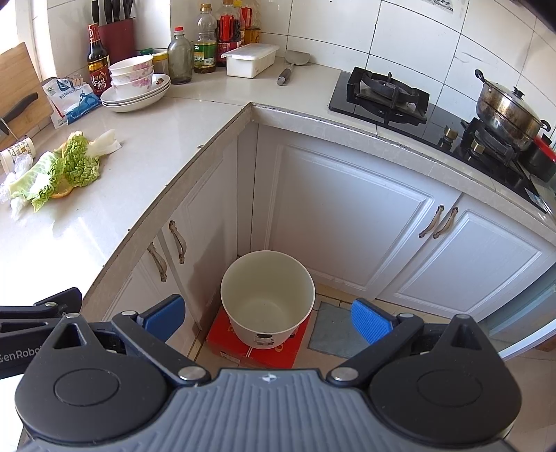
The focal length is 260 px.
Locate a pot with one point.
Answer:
[507, 108]

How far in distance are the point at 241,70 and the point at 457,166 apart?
24.87 inches

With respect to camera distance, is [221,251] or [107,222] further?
[221,251]

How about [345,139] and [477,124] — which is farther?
[477,124]

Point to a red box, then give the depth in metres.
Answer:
(243, 351), 0.798 metres

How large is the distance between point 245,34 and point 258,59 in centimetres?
30.1

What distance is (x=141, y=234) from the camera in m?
0.32

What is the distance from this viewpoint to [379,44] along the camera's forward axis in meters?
0.70

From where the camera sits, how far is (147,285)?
46.7cm

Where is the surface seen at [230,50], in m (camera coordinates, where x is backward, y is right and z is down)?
(-0.626, -0.114, -0.567)

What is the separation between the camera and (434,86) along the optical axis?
2.408 ft

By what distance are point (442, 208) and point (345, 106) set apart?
0.38m

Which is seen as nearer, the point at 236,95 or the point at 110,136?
the point at 110,136

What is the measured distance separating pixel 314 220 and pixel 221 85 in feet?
1.66

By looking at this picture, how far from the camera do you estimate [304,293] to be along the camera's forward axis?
2.341 ft

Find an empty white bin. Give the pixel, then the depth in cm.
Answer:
(268, 299), 86.8 cm

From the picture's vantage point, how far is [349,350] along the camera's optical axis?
3.334ft

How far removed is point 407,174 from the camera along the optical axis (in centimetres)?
57.9

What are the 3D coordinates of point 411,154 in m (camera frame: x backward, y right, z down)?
(-0.501, 0.322, -0.192)

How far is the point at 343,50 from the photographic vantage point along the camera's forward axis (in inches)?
30.49

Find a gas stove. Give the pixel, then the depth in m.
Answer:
[382, 94], 0.620 m
